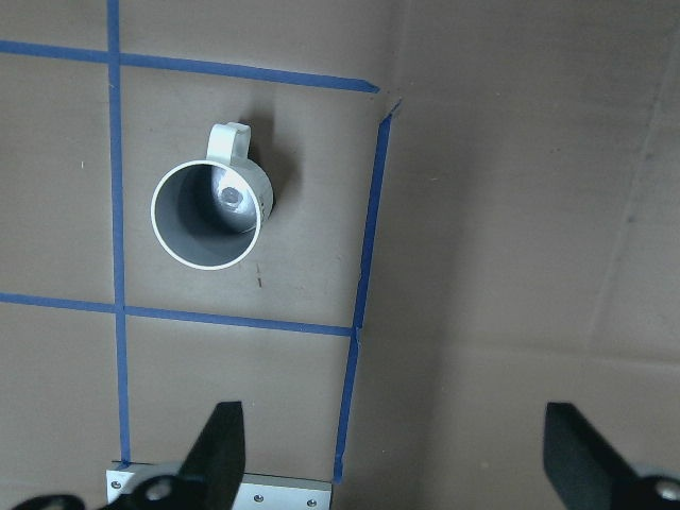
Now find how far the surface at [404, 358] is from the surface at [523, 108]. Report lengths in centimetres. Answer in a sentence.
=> Measured point to point, the surface at [523, 108] and the surface at [404, 358] are 27 centimetres apart.
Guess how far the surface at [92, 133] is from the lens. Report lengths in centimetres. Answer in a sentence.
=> The distance between the lens and the surface at [92, 133] is 45 centimetres.
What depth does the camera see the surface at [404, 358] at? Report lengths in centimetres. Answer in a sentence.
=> The scene depth at the surface at [404, 358] is 52 centimetres.
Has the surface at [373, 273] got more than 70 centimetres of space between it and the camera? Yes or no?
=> No.
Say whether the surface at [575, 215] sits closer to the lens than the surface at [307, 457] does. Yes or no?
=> Yes.
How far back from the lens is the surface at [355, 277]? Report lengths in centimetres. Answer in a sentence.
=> Looking through the camera, the surface at [355, 277] is about 50 centimetres away.
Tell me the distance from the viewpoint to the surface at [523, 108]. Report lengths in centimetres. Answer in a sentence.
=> The distance between the lens and the surface at [523, 108] is 44 centimetres.
